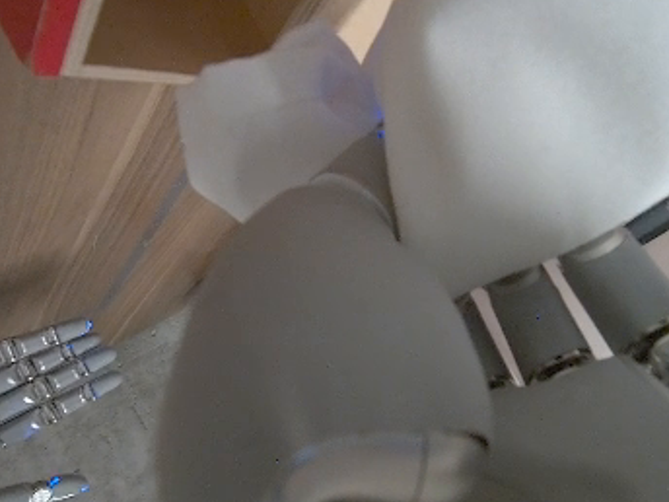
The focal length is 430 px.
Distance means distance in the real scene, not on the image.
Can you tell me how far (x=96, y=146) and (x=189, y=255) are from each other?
1.142 ft

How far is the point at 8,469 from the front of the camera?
69.1cm

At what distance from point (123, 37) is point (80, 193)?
0.259 m

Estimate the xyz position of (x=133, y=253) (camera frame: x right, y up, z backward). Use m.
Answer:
(-0.244, -0.005, -0.558)

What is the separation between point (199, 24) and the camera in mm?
204

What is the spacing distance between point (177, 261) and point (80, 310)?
0.452ft

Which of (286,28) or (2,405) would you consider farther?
(2,405)

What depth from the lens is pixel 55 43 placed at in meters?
0.144

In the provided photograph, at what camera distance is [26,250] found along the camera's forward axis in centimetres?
41.4

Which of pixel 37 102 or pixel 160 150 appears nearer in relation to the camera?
pixel 37 102

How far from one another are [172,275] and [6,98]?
47.0 centimetres

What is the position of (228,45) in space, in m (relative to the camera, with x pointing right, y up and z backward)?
(-0.047, 0.085, -0.207)

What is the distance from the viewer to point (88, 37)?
0.486ft

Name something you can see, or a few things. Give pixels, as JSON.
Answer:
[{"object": "napkin", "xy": [627, 84]}]

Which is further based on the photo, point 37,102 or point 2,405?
point 2,405

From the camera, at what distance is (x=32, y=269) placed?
17.67 inches

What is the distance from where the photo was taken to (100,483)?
74.8 cm

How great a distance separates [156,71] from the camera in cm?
17.6
